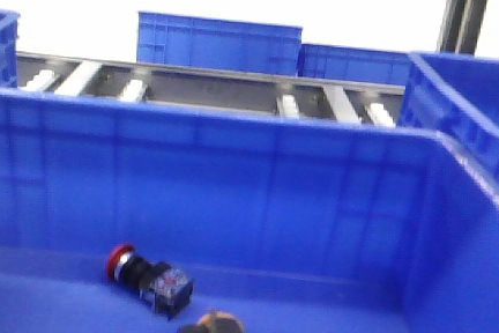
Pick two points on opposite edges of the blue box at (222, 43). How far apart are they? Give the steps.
Physical size ≈ 41.3 cm
Opposite edges: (139, 36), (298, 51)
Apparent size = √((298 − 139)² + (51 − 36)²) = 160 px
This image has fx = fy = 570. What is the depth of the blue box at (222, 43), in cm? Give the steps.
Distance from the camera = focal length × physical size / apparent size = 570 × 41.3 / 160 = 147.1 cm
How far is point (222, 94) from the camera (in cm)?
115.1
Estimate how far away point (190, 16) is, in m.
1.462
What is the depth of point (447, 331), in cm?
42.3
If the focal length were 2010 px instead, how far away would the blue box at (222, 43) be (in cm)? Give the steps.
Distance from the camera = focal length × physical size / apparent size = 2010 × 41.3 / 160 = 518.8 cm
